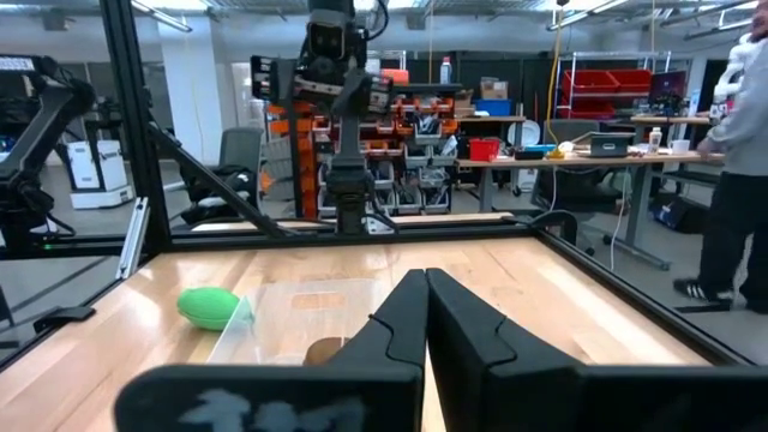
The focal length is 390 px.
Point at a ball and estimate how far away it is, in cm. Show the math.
Pixel: (207, 305)
Edges: (196, 325), (215, 287)
Size in the image = √((215 - 196)² + (325 - 287)²) = 42 px
Real size ≈ 4.8 cm
Depth = focal length × real size / size in the image = 390 × 4.8 / 42 = 44.6 cm
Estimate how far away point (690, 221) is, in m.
3.218
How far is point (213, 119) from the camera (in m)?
4.630
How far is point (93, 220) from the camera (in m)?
3.349
